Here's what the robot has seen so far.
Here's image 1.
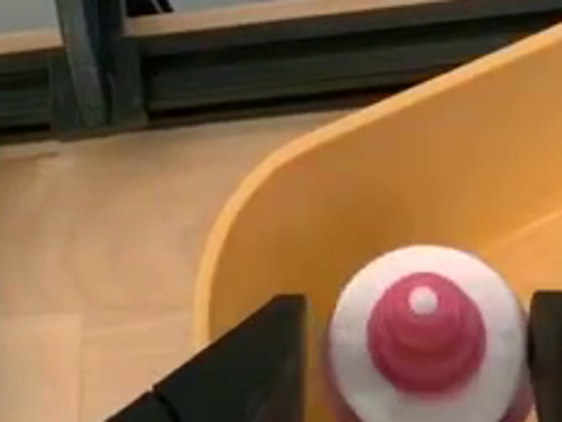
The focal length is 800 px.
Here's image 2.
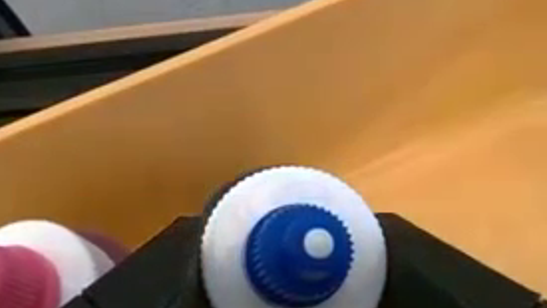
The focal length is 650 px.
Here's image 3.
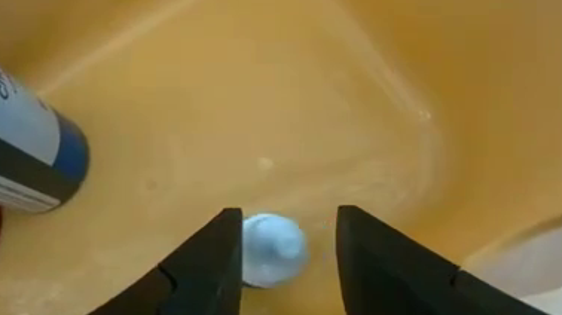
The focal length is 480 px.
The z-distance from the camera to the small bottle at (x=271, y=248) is 0.127 meters.
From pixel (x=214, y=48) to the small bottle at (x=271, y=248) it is 0.081 meters.
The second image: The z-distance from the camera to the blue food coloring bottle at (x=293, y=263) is 0.087 meters.
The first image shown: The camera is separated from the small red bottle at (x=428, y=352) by 0.103 meters.
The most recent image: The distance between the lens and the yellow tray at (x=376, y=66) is 0.170 meters.
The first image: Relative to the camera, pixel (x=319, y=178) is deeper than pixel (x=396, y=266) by 0.038 meters.
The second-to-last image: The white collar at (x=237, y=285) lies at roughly 0.091 meters from the camera.
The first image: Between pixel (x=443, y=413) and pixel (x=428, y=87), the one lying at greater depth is pixel (x=428, y=87).
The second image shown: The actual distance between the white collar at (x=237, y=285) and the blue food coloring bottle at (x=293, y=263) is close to 0.009 meters.
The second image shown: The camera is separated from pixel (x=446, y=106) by 0.202 meters.
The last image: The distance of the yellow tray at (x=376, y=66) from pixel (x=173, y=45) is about 0.073 meters.
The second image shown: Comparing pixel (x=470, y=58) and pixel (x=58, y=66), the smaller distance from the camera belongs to pixel (x=470, y=58).
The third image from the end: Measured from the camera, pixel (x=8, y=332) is 0.223 meters away.
